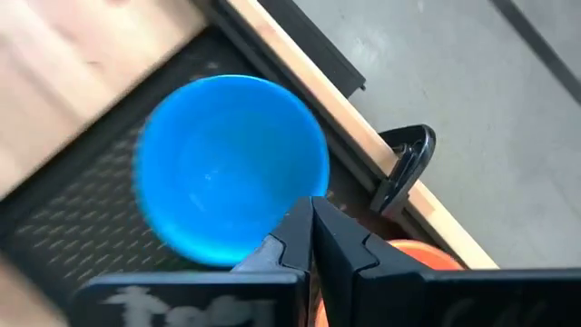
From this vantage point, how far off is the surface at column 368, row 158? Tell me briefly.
Depth: 23.3 centimeters.
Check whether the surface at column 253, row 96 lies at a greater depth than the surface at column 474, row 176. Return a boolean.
false
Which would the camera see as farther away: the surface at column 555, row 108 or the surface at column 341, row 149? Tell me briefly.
The more distant is the surface at column 555, row 108.
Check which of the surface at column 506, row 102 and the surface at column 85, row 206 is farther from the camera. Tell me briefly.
That's the surface at column 506, row 102.
